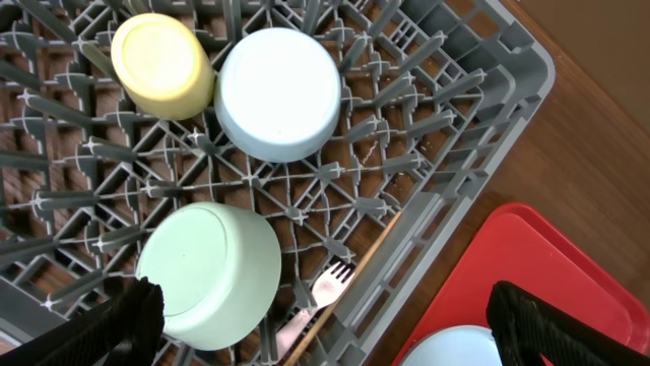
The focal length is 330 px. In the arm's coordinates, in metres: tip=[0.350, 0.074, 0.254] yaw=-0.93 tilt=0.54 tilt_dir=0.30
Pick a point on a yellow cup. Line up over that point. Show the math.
Yellow cup: at (160, 64)
Going straight down, the gripper lands at: (279, 235)
Gap right in the image ≈ -0.085 m
Gap up in the image ≈ 0.118 m
Image right, in the arm's axes = (cos(yaw), sin(yaw)) = (cos(-0.93), sin(-0.93)) = (0.598, -0.802)
Image up, in the arm's axes = (-sin(yaw), cos(yaw)) = (0.802, 0.598)
Move = gap right × image right + gap up × image up = -0.085 × (0.598, -0.802) + 0.118 × (0.802, 0.598) = (0.044, 0.139) m
Goal = tip + move = (0.350, 0.074) + (0.044, 0.139) = (0.394, 0.213) m
Distance to move = √(0.044² + 0.139²) = 0.146 m
Lined up before the move (within 0.02 m)? 0.146 ≥ 0.02, so no
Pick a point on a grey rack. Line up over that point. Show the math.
Grey rack: at (445, 67)
Going straight down, the gripper lands at: (279, 235)
Gap right in the image ≈ 0.193 m
Gap up in the image ≈ 0.188 m
Image right, in the arm's axes = (cos(yaw), sin(yaw)) = (cos(-0.93), sin(-0.93)) = (0.598, -0.802)
Image up, in the arm's axes = (-sin(yaw), cos(yaw)) = (0.802, 0.598)
Move = gap right × image right + gap up × image up = 0.193 × (0.598, -0.802) + 0.188 × (0.802, 0.598) = (0.266, -0.042) m
Goal = tip + move = (0.350, 0.074) + (0.266, -0.042) = (0.616, 0.032) m
Distance to move = √(0.266² + (-0.042)²) = 0.269 m
Lined up before the move (within 0.02 m)? 0.269 ≥ 0.02, so no
